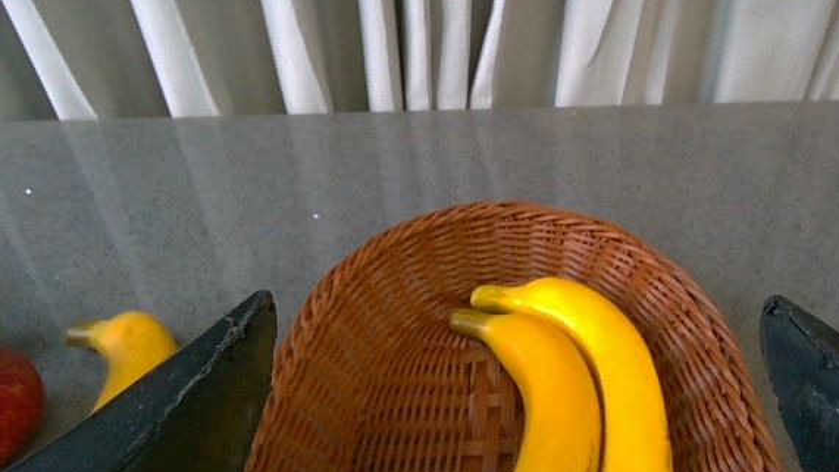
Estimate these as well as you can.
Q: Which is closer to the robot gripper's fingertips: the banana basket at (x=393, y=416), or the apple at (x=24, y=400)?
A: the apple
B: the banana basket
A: B: the banana basket
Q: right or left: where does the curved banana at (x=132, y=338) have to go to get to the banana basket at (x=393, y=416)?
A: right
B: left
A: A: right
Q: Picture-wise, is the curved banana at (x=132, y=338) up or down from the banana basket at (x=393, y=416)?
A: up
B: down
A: A: up
